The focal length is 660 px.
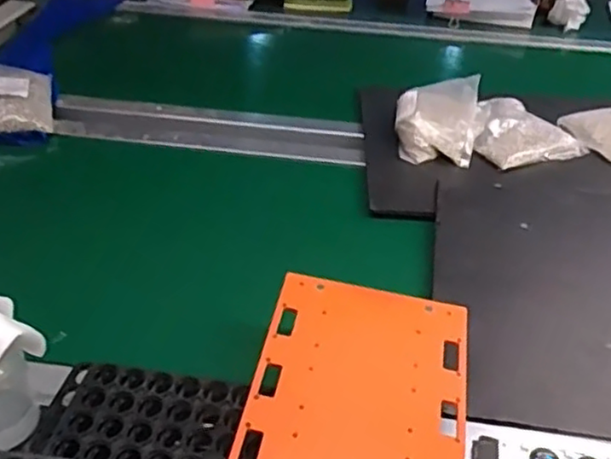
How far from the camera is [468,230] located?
2.454 feet

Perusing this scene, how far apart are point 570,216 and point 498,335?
231 mm

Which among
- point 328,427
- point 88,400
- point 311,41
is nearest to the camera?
point 328,427

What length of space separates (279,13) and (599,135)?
710 mm

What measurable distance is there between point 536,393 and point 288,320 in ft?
0.74

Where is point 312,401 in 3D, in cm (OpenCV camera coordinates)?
(0.5, 12.7, 49.0)

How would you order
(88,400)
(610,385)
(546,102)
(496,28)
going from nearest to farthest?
(88,400), (610,385), (496,28), (546,102)

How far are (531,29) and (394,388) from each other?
1.06 metres

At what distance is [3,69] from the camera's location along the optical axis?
991mm

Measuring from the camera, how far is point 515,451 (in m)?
0.52

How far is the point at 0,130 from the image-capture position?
0.88m

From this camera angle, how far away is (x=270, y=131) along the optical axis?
0.92m

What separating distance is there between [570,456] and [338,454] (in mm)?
191

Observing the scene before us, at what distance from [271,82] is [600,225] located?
146.7cm

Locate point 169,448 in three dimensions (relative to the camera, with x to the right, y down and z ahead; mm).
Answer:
(-101, 163, 493)

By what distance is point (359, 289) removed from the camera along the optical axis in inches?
22.74

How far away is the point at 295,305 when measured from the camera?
558mm

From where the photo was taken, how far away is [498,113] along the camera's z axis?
0.96 m

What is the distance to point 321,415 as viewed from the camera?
48.1 cm

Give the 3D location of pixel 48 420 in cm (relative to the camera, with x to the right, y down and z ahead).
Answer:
(-20.0, 14.9, 51.9)

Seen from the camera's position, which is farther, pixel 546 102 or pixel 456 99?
pixel 546 102

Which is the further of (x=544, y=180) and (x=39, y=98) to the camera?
(x=39, y=98)

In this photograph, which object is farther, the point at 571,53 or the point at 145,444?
the point at 571,53
